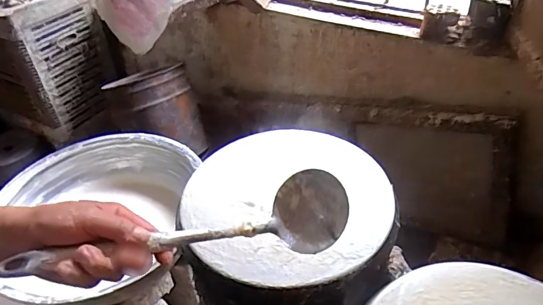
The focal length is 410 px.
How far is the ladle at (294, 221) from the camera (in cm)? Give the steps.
Edge pixels: (3, 260), (342, 232)
True size ≈ 34.8 cm
Apparent size = sqrt((342 - 3)^2 + (260 - 232)^2) = 340 px
Depth = focal length * true size / apparent size = 410 * 34.8 / 340 = 42.0 cm
